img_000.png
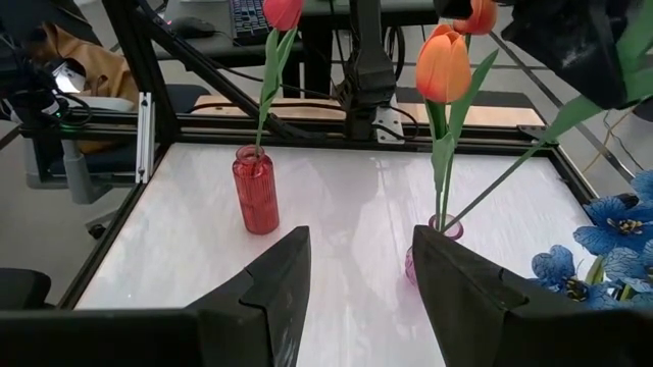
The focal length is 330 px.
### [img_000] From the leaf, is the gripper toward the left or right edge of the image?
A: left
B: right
A

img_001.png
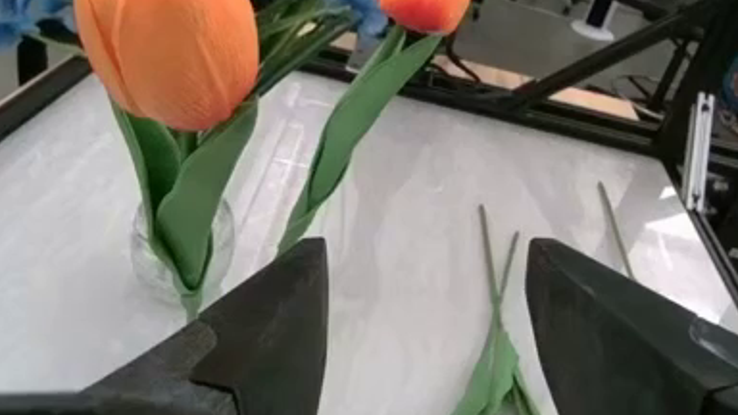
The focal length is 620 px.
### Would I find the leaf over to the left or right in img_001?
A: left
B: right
A

